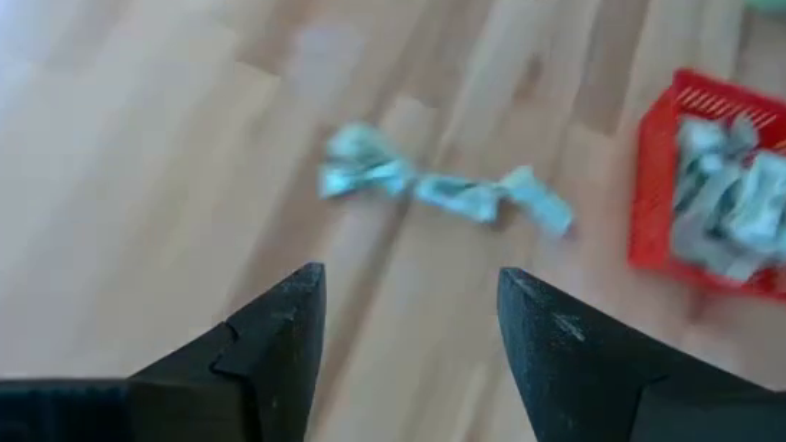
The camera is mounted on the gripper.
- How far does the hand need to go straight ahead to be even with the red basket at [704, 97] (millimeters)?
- approximately 258 millimeters
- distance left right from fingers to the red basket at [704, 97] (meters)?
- right: 0.235 meters
